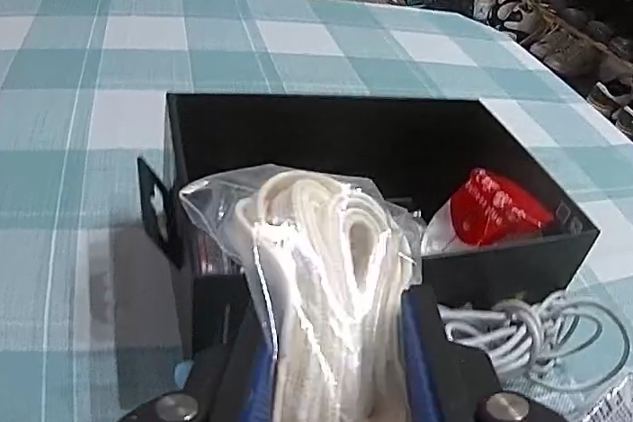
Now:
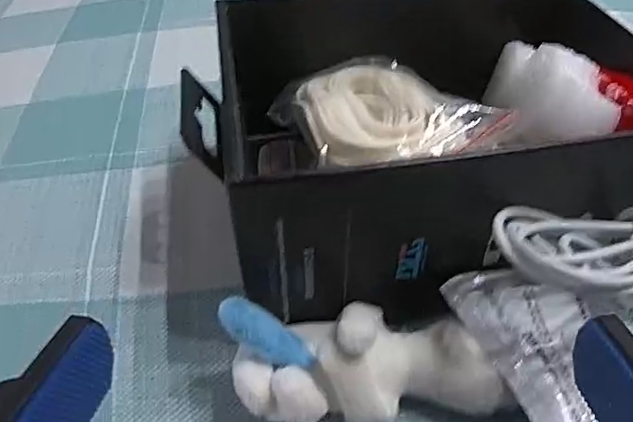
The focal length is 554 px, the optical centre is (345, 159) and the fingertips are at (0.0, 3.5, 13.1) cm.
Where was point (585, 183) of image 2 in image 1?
[467, 279]
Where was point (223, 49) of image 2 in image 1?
[175, 144]
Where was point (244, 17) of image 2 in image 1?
[192, 113]
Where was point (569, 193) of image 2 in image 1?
[453, 287]
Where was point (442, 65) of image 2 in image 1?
[358, 162]
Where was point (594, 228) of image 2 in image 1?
[473, 317]
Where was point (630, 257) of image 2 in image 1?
[502, 342]
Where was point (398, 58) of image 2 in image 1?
[324, 158]
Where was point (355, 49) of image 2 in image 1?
[287, 145]
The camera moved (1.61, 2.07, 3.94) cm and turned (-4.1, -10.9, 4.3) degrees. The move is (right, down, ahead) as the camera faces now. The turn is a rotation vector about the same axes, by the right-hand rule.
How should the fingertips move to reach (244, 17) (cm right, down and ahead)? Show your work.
In image 1: (192, 113)
Lens distortion: small
Without the rotation = (192, 113) rotated by (4.1, 10.9, -4.3) degrees = (296, 82)
Shift in y = 82 − 17 = 65 px
Pixels from centre = 82 − 159 = -77 px
Depth = (focal length × move down − pixels from centre × move ahead) / shift = (554 × 2.07 − (-77) × 3.94) / 65 = (1146.78 − (-303.38)) / 65 = 1450.16 / 65 = 22.3 cm
Right of the camera ≈ -4.2 cm
Down from the camera ≈ -5.9 cm
From the fingertips = (right, down, depth) − fingertips = (-4.2, -5.9, 22.3) − (0.0, 3.5, 13.1) = (-4.2, -9.4, 9.2) cm
Between the fingers? no
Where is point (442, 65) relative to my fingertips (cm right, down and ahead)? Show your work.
In image 1: (358, 162)
Lens distortion: small
Without the rotation = (358, 162) rotated by (4.1, 10.9, -4.3) degrees = (464, 117)
Shift in y = 117 − 65 = 52 px
Pixels from centre = 117 − 159 = -42 px
Depth = (focal length × move down − pixels from centre × move ahead) / shift = (554 × 2.07 − (-42) × 3.94) / 52 = (1146.78 − (-165.48)) / 52 = 1312.26 / 52 = 25.2 cm
Right of the camera ≈ 4.6 cm
Down from the camera ≈ -4.4 cm
From the fingertips = (right, down, depth) − fingertips = (4.6, -4.4, 25.2) − (0.0, 3.5, 13.1) = (4.6, -7.9, 12.1) cm
Between the fingers? no
